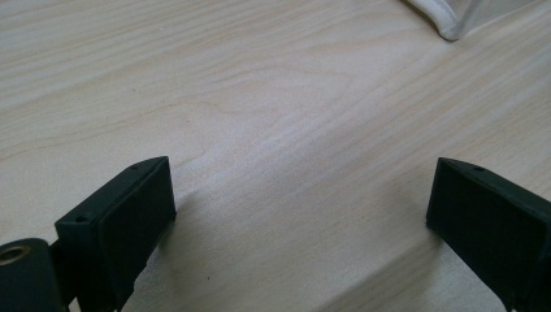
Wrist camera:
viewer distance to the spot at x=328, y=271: 9 centimeters
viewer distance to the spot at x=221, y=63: 13 centimeters
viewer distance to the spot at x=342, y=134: 12 centimeters
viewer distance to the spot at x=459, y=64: 13 centimeters
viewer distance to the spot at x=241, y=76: 13 centimeters
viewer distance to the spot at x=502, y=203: 6 centimeters
